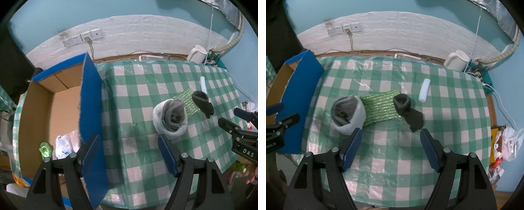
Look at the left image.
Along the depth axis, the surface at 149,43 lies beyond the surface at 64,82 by 427 mm.
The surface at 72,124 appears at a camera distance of 242 mm.
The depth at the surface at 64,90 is 285 mm.
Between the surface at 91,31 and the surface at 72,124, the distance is 679 mm.
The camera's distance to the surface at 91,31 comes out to 521 mm.
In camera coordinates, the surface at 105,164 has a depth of 198 mm.
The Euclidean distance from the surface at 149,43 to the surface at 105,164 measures 855 mm.
